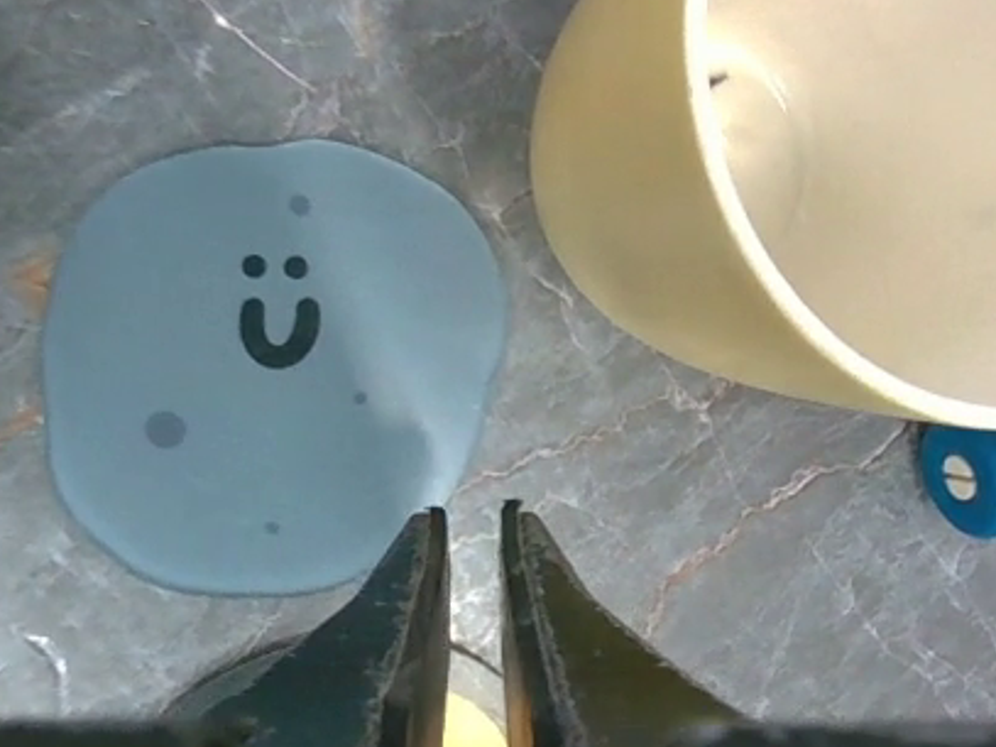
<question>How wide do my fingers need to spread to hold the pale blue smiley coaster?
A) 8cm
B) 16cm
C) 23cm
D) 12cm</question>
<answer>A</answer>
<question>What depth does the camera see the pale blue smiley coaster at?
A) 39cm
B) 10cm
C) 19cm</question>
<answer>C</answer>
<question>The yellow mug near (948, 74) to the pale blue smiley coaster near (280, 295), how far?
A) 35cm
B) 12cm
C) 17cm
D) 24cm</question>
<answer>B</answer>
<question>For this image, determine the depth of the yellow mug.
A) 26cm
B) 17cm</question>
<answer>B</answer>
